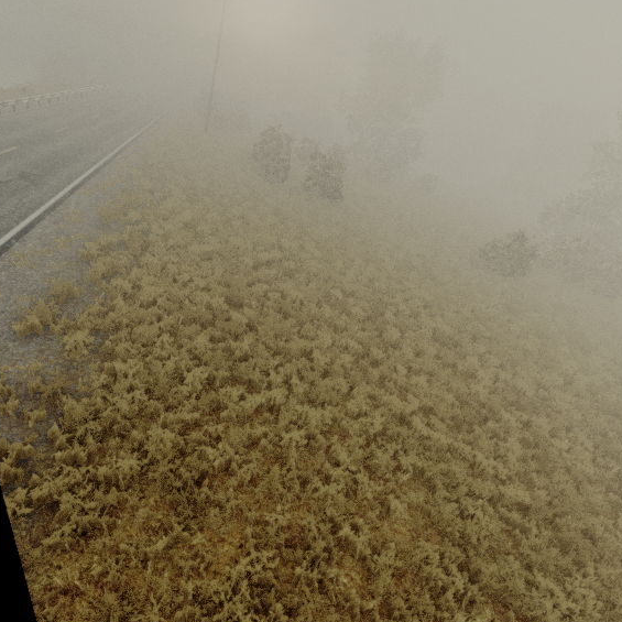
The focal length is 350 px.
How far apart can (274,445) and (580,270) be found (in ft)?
87.0

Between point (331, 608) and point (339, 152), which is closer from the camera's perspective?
point (331, 608)

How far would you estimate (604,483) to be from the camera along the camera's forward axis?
9422mm

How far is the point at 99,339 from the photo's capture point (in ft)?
28.3

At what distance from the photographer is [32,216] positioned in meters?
12.2

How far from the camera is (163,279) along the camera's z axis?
37.7 feet

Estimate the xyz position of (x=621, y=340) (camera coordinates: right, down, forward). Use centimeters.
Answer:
(1502, 142, 1759)

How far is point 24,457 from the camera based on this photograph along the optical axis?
5.84m

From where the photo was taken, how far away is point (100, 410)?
6882 millimetres

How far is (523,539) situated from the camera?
284 inches

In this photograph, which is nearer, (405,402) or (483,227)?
(405,402)

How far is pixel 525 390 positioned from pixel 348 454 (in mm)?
7214

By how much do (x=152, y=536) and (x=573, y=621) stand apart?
7.10 meters

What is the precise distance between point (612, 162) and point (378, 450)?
105ft

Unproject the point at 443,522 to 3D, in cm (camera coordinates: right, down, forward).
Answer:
(257, 412, 706)

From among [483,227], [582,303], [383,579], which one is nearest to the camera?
[383,579]

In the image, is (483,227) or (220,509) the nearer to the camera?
(220,509)

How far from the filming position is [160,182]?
1968 cm

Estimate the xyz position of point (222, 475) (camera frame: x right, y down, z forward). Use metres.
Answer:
(-1.70, 3.15, 6.80)

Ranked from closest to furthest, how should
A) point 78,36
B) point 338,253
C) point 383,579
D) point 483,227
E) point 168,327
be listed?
point 383,579 → point 168,327 → point 338,253 → point 483,227 → point 78,36

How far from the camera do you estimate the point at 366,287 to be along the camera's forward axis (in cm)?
1478
